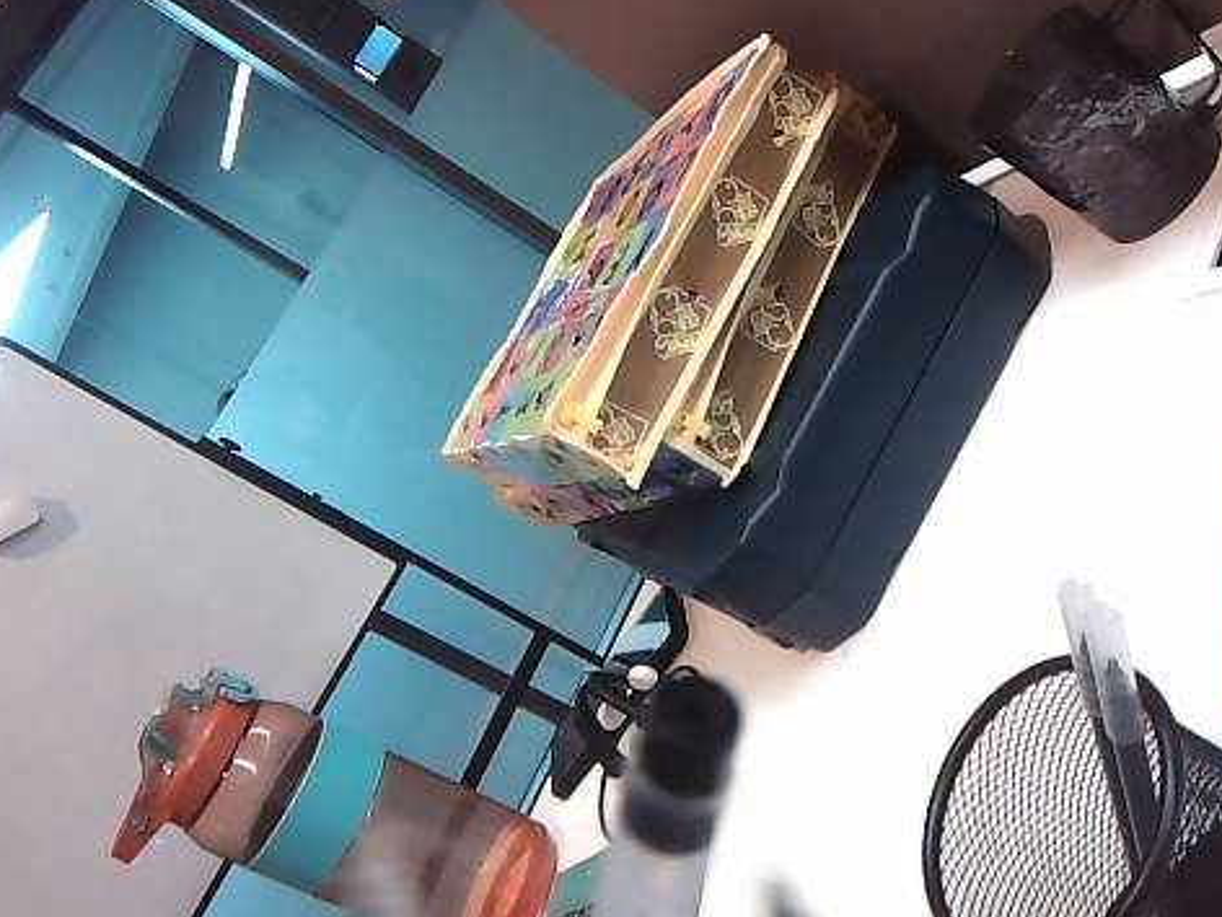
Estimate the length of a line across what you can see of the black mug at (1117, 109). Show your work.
True size ≈ 11.5 cm
Opposite edges: (1036, 28), (1199, 191)
Size in the image = √((1199 − 1036)² + (191 − 28)²) = 231 px
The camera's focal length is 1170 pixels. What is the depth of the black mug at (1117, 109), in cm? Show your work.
Distance from the camera = focal length × true size ÷ size in the image = 1170 × 11.5 ÷ 231 = 58.2 cm
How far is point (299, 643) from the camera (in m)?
2.427
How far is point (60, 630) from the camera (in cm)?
222.8
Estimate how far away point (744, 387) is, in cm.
66.2
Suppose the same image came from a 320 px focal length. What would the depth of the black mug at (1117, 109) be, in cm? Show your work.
Distance from the camera = focal length × true size ÷ size in the image = 320 × 11.5 ÷ 231 = 15.9 cm
